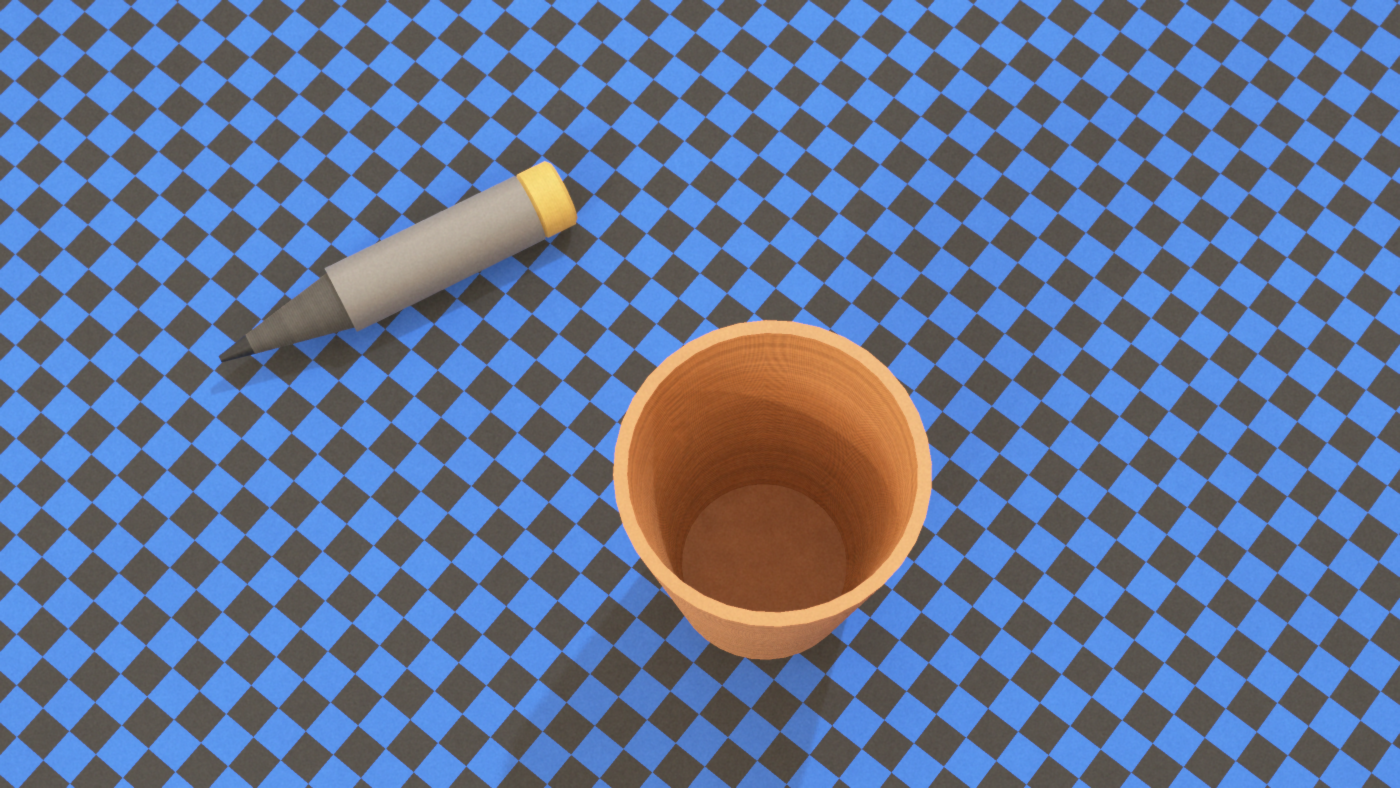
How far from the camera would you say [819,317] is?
54.4 centimetres

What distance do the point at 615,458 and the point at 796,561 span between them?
3.76 inches

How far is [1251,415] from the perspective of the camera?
53.5cm

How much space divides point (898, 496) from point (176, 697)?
193mm

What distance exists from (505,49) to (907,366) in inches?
5.69

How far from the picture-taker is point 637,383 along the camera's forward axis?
0.539 m

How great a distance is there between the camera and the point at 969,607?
0.519 metres

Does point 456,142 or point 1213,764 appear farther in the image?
point 456,142

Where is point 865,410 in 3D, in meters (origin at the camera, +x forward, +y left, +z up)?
(0.461, -0.037, -0.004)

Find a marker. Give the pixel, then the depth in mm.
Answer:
[420,261], 531 mm

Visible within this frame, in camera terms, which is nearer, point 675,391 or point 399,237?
point 675,391

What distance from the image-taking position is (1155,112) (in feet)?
1.845

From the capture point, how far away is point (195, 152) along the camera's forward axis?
56.1cm

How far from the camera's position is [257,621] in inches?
20.46

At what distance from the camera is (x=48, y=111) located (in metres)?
0.566

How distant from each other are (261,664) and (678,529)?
0.366 ft

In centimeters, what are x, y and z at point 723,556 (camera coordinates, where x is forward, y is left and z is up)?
(52.0, -0.6, -4.1)
